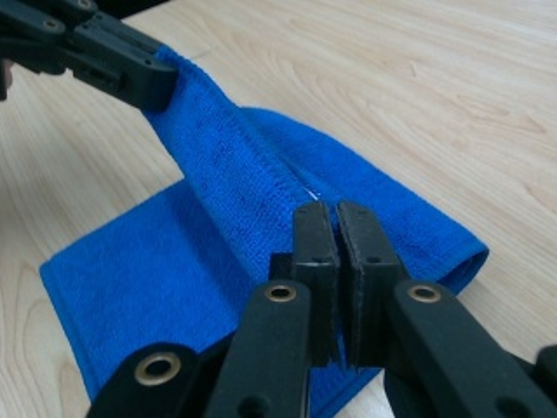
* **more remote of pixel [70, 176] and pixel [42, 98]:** pixel [42, 98]
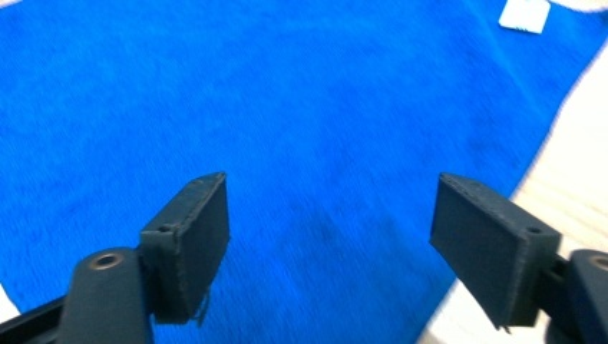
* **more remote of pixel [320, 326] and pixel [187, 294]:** pixel [320, 326]
